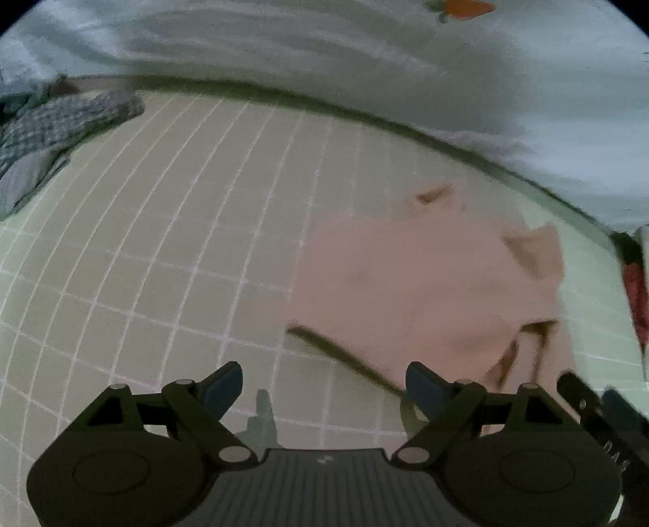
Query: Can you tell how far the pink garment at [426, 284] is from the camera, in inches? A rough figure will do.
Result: About 9in from the camera.
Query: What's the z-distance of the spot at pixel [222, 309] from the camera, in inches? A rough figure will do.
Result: Estimated at 8in.
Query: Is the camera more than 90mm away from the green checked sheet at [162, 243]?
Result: yes
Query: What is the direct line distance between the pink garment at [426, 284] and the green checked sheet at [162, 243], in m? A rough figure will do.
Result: roughly 0.21m
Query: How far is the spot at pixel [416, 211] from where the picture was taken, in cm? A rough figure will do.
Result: Looks like 28cm.
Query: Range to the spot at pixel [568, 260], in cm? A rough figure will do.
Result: Maybe 32cm.
